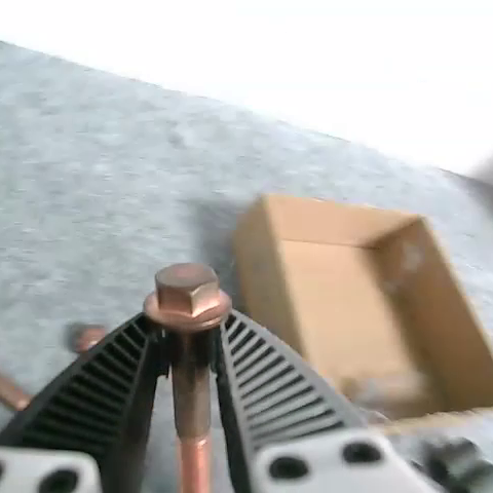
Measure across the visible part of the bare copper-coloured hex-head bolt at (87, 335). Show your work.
True span ~ 2.1 cm
Opposite edges: (73, 350), (99, 324)
Span in pixels = sqrt((99 - 73)**2 + (350 - 324)**2) = 37 px
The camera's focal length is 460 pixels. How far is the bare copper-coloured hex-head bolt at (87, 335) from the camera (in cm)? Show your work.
Depth = focal length * true span / span in pixels = 460 * 2.1 / 37 = 26.1 cm
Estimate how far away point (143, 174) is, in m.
0.375
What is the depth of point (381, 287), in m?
0.403
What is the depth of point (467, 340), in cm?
34.2
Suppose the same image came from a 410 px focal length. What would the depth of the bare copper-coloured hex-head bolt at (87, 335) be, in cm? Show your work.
Depth = focal length * true span / span in pixels = 410 * 2.1 / 37 = 23.3 cm
